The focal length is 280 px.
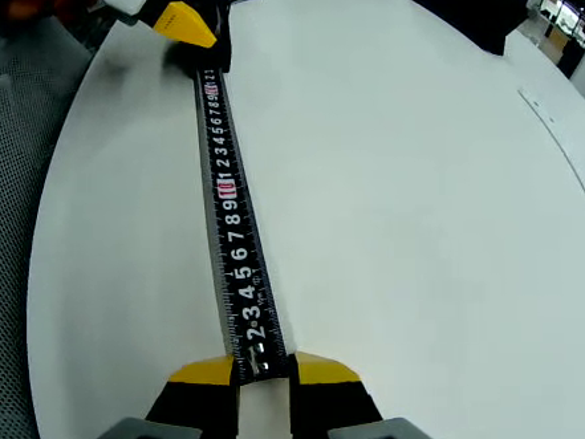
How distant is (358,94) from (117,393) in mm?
275

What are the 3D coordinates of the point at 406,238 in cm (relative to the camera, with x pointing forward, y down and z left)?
(16.2, 1.1, -7.0)

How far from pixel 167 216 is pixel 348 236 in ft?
0.350

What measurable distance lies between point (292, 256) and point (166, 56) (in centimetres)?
25.2

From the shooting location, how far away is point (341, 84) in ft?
0.747

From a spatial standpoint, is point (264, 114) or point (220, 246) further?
point (264, 114)

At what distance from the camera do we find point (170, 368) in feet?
0.385

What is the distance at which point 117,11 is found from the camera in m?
0.140

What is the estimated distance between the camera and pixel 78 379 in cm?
10.4

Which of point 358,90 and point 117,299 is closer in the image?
point 117,299

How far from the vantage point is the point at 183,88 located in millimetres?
214

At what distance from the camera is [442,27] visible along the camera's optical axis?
1.192 ft

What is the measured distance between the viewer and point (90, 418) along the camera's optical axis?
95mm

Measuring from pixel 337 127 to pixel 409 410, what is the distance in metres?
0.191

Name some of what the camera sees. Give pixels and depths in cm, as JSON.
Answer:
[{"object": "blade", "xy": [235, 224], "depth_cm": 14.6}, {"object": "case", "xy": [204, 12], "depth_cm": 17.6}]

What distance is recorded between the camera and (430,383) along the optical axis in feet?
0.404

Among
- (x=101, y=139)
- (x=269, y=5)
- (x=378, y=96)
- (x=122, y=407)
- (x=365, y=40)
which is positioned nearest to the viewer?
(x=122, y=407)

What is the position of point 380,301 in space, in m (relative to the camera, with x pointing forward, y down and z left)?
(0.144, 0.044, -0.048)
